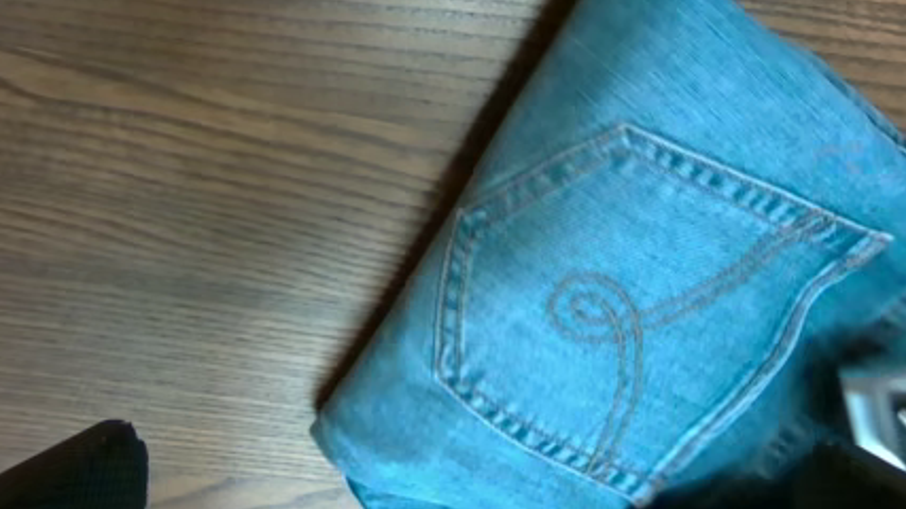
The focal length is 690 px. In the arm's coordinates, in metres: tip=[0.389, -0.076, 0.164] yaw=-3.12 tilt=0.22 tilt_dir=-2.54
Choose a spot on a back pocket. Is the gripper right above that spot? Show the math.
Back pocket: at (639, 266)
Spot straight below the gripper: (388, 156)
Error right in the picture ≈ 0.078 m
Error up in the picture ≈ -0.028 m
Picture right, in the arm's axes = (cos(yaw), sin(yaw)) = (cos(-3.12), sin(-3.12)) = (-1.000, -0.022)
Picture up, in the arm's axes = (-sin(yaw), cos(yaw)) = (0.022, -1.000)
Move = error right * picture right + error up * picture up = 0.078 * (-1.000, -0.022) + (-0.028) * (0.022, -1.000) = (-0.079, 0.026) m
New position = tip + move = (0.389, -0.076) + (-0.079, 0.026) = (0.310, -0.050) m
Length of the move = sqrt((-0.079)^2 + 0.026^2) = 0.083 m
Lined up (within 0.02 m)? 0.083 >= 0.02, so no
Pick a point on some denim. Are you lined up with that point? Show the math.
Denim: at (707, 230)
Spot straight below the gripper: (388, 156)
Error right in the picture ≈ 0.101 m
Error up in the picture ≈ -0.015 m
Picture right, in the arm's axes = (cos(yaw), sin(yaw)) = (cos(-3.12), sin(-3.12)) = (-1.000, -0.022)
Picture up, in the arm's axes = (-sin(yaw), cos(yaw)) = (0.022, -1.000)
Move = error right * picture right + error up * picture up = 0.101 * (-1.000, -0.022) + (-0.015) * (0.022, -1.000) = (-0.101, 0.013) m
New position = tip + move = (0.389, -0.076) + (-0.101, 0.013) = (0.288, -0.063) m
Length of the move = sqrt((-0.101)^2 + 0.013^2) = 0.102 m
Lined up (within 0.02 m)? 0.102 >= 0.02, so no
